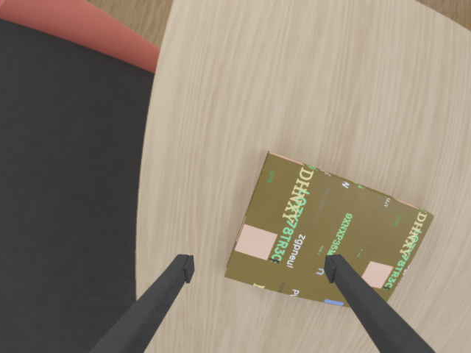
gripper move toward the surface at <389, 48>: Right 5.2 in / up 6.4 in / forward 4.1 in.
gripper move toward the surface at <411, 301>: Right 8.1 in / down 5.5 in / forward 4.5 in.
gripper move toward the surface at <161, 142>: Left 3.6 in / up 2.5 in / forward 4.4 in.
